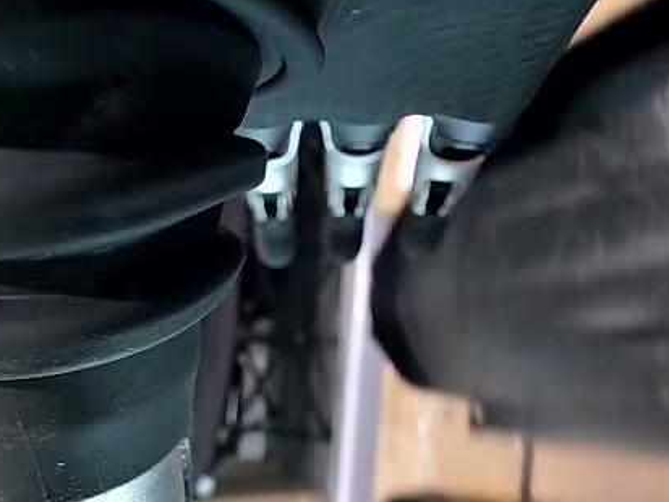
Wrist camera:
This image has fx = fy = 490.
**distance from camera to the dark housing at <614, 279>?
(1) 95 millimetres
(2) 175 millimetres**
2

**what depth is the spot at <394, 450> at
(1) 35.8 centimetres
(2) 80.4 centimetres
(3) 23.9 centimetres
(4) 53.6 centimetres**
3

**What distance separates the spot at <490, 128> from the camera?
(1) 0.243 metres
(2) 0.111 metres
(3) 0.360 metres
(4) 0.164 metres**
2

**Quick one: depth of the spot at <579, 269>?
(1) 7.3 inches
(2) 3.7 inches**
1

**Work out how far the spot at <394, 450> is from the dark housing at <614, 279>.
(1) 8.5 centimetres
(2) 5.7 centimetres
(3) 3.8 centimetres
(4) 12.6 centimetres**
4

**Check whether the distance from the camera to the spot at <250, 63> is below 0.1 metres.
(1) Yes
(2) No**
1

